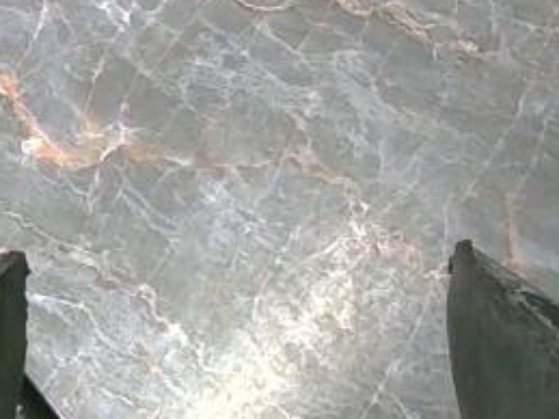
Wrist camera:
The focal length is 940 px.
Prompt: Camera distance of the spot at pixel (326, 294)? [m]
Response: approximately 0.231 m

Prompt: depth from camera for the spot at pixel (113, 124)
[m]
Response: approximately 0.263 m

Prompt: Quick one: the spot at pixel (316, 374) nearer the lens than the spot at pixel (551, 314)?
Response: no

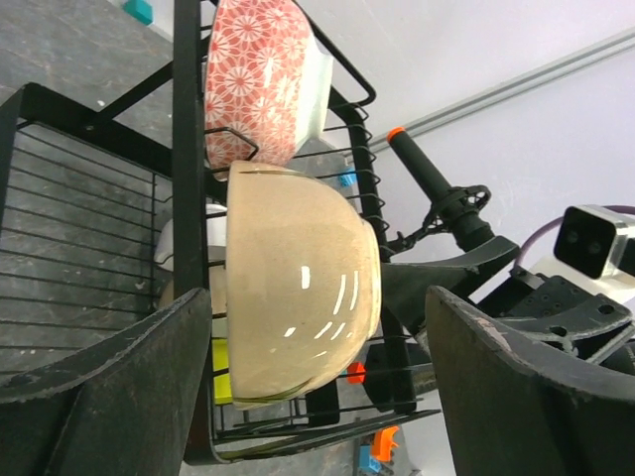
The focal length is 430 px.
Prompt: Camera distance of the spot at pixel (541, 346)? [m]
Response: approximately 0.089 m

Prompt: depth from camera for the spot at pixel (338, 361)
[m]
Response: approximately 0.182 m

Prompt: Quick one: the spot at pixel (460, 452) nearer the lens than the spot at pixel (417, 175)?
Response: yes

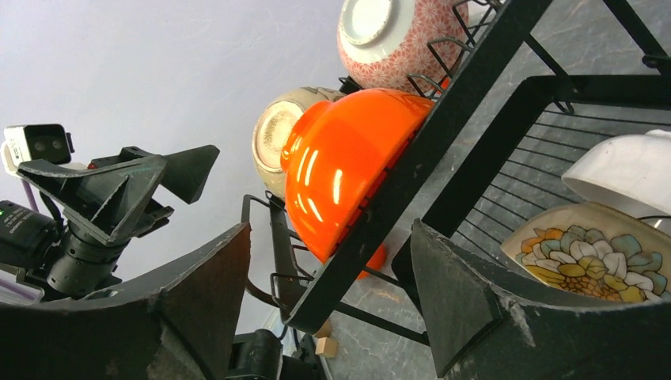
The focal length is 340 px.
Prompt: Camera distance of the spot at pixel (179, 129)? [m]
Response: approximately 0.704 m

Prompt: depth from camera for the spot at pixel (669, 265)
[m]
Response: approximately 0.189 m

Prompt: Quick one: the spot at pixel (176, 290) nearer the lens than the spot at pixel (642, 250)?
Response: yes

